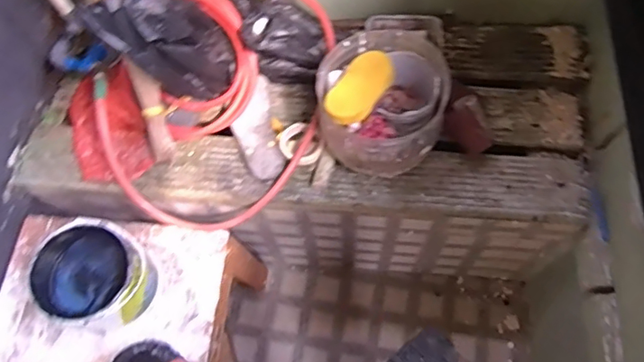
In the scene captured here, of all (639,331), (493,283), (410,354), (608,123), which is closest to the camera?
(410,354)

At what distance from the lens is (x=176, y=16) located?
1.002 meters

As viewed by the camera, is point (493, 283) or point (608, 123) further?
point (493, 283)

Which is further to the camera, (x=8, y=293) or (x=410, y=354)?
(x=8, y=293)

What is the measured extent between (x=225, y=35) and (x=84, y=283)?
580mm

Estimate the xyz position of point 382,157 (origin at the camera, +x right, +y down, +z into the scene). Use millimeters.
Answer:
(118, -46, 1007)

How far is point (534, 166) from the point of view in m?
1.118

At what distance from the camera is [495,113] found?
1172 millimetres

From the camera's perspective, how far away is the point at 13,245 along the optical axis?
1173 millimetres

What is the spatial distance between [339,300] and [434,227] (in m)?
0.510

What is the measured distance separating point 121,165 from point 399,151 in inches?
23.13

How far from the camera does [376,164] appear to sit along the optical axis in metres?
1.025

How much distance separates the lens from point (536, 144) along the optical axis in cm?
113.8

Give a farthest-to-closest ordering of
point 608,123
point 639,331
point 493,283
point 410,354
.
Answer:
1. point 493,283
2. point 608,123
3. point 639,331
4. point 410,354

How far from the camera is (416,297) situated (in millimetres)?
1550

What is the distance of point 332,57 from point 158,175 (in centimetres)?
45.2

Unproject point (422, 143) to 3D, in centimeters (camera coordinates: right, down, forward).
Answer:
(19.4, -7.2, 100.2)

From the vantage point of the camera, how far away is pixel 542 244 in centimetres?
122.7

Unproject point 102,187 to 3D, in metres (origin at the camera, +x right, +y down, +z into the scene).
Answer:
(-0.461, 0.011, 1.151)

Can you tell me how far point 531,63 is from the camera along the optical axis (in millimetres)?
1186

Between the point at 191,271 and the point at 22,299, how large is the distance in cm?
34.2

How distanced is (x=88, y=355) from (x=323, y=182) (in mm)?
573
